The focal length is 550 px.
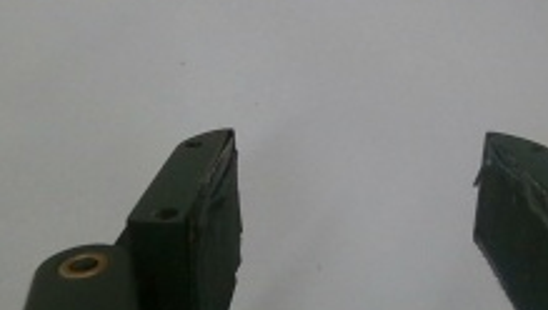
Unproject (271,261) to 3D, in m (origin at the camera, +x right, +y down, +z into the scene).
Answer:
(0.000, 0.033, 0.169)

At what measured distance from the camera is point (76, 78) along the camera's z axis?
7.43 inches

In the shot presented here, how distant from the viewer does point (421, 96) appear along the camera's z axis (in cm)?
20.5

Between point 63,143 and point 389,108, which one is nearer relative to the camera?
point 63,143

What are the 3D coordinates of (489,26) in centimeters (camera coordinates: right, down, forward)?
(9.2, -5.5, 22.7)

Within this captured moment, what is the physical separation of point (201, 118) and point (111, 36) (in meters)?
0.045

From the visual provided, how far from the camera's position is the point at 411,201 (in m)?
0.185

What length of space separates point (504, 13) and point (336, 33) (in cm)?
7.9

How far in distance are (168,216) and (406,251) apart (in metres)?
0.114

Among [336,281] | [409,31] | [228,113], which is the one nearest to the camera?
[336,281]

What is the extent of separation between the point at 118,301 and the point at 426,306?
0.409 feet

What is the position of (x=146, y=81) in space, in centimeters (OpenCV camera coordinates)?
(-4.3, -2.5, 19.2)

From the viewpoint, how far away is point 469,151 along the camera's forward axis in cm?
19.7

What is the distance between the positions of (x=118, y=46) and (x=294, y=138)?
69 mm

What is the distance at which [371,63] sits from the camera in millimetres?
209

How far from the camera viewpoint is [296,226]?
0.175 m

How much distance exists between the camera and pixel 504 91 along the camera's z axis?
8.35 inches

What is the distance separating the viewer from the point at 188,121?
0.613 ft

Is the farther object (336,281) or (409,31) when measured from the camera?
(409,31)

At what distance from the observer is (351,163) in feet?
0.617

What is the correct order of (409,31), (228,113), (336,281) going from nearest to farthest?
1. (336,281)
2. (228,113)
3. (409,31)

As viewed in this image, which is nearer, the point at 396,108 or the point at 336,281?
the point at 336,281

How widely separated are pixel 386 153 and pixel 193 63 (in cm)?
7.5
